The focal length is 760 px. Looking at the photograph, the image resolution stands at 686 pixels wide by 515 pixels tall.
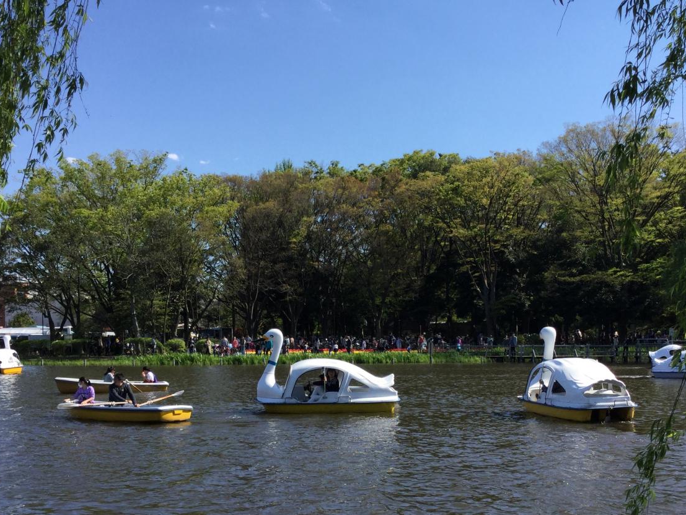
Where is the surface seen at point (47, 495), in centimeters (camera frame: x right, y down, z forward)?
(-549, 442, 1427)

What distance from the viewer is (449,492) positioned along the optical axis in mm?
14255

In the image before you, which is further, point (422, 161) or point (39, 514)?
point (422, 161)

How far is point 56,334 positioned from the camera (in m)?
67.7

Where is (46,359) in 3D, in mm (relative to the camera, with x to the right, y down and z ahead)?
(-22038, 7571, 57009)

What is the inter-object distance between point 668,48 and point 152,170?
56.7 metres

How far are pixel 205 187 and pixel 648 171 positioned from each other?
110 feet

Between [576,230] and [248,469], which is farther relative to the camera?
[576,230]

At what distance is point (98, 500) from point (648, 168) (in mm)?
46185

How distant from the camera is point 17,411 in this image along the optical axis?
2649cm

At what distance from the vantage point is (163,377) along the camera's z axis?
40.8m

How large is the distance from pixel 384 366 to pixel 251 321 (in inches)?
754

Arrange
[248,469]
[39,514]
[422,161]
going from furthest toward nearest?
[422,161]
[248,469]
[39,514]

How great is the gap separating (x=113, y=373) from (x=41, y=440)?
8.62 metres

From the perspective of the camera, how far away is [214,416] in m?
24.7

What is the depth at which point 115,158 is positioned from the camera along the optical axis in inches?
2333

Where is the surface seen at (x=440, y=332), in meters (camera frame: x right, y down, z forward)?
(9.76, 7.48, 76.21)

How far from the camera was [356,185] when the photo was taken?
63.5 m

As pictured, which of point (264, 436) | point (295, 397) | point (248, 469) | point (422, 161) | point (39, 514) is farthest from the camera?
point (422, 161)

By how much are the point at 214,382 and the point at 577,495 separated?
25.5m

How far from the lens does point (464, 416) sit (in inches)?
955

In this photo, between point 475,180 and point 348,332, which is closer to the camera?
point 475,180

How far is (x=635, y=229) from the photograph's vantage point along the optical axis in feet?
20.8
